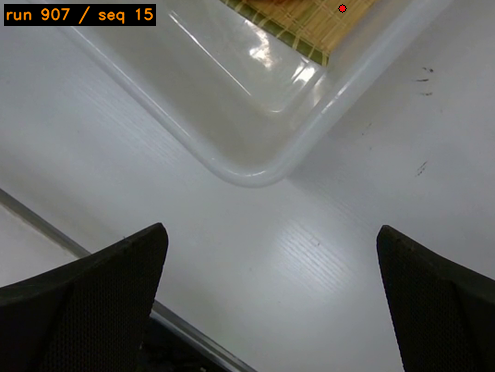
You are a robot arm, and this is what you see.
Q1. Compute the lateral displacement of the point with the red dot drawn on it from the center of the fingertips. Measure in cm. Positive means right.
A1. 5.3

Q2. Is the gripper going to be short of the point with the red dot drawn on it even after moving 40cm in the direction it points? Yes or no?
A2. no

